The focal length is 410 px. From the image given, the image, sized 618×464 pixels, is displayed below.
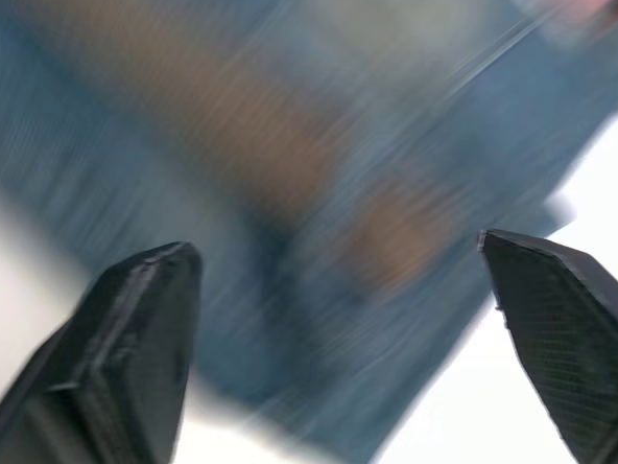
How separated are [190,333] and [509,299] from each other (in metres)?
0.07

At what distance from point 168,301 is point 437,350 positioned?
110 mm

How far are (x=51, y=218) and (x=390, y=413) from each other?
13.0 cm

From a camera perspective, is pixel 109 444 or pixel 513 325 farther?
pixel 513 325

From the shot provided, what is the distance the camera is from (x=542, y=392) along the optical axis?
7.9cm

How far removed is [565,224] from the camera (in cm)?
21.1

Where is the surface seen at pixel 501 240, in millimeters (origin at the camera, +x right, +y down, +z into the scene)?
(44, 2, 93)

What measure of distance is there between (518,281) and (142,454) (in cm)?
7.7

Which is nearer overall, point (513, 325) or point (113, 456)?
point (113, 456)

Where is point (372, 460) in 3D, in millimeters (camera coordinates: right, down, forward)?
(21, 75, 134)

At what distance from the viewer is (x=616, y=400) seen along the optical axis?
0.06 m

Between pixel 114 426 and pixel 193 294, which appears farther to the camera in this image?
pixel 193 294

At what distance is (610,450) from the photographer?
0.06 m

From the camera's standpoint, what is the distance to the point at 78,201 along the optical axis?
0.13m

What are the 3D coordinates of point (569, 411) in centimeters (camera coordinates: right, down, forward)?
(4.6, 3.1, 7.0)

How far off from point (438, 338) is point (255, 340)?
0.07 metres

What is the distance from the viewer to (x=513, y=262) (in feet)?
0.29

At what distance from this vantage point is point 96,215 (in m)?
0.14

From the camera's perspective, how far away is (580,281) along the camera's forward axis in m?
0.07

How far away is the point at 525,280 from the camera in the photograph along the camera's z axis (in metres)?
0.08
